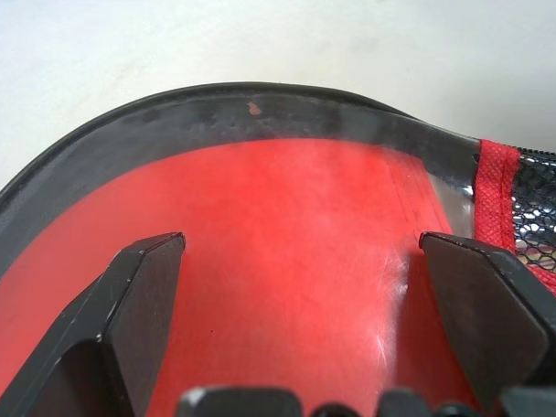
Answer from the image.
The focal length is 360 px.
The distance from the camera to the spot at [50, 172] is 119 mm.
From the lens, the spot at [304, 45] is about 190 mm away.
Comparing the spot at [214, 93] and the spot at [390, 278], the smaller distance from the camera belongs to the spot at [390, 278].
